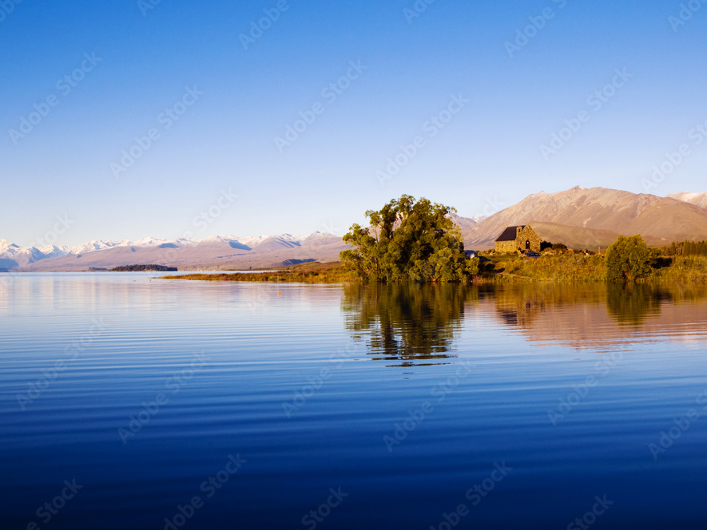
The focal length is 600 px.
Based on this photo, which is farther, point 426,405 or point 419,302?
point 419,302

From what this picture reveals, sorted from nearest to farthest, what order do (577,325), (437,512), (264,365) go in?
(437,512)
(264,365)
(577,325)

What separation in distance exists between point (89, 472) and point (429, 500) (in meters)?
5.46

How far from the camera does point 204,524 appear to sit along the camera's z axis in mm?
7895

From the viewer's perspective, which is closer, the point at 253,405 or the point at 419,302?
the point at 253,405

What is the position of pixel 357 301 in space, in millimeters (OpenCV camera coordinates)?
(354, 3154, 52098)

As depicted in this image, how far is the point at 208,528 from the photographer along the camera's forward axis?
25.6ft

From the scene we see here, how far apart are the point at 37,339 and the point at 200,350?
9.27m

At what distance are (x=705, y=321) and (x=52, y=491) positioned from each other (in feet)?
101

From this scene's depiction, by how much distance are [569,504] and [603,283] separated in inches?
3011

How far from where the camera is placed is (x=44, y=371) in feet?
62.9

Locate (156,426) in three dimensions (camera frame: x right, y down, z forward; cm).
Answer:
(-404, 331, 1244)

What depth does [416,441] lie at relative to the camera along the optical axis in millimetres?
11140

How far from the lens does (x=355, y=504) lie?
8.38m

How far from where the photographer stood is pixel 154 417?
13136 millimetres

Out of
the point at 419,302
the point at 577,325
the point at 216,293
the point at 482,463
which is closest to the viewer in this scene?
the point at 482,463

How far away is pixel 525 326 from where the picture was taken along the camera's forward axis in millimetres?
29834

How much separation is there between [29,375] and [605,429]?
16279 millimetres

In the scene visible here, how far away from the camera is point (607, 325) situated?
2950 centimetres

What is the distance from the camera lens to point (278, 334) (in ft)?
92.9

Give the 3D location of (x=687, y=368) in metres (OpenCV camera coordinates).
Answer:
(9.93, 3.08, 17.72)

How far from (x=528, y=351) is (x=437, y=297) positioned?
34.4 meters

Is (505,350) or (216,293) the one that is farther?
(216,293)
